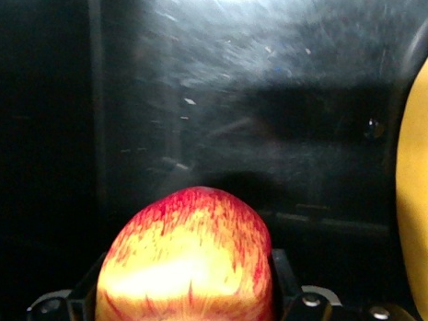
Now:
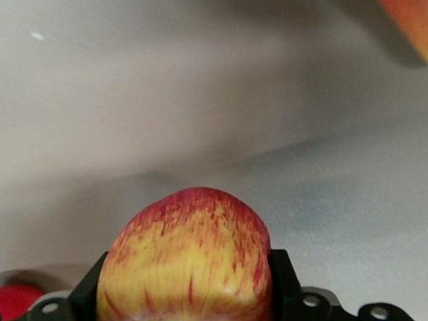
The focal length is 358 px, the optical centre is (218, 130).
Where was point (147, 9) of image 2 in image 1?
out of view
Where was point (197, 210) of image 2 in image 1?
moved
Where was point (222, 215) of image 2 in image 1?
moved
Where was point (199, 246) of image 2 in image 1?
moved
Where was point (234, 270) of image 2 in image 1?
moved
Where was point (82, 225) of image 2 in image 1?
out of view
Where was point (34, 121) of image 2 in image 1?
out of view
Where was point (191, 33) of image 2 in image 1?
out of view
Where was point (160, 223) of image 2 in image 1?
moved
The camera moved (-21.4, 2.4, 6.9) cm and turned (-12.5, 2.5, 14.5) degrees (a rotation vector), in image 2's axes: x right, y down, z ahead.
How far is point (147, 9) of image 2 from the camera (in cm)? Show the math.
In image 1: out of view, so can't triangulate
Depth by eye: about 14.3 cm
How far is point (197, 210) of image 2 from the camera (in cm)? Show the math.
In image 1: it moved, so can't triangulate
Depth by eye: about 13.9 cm
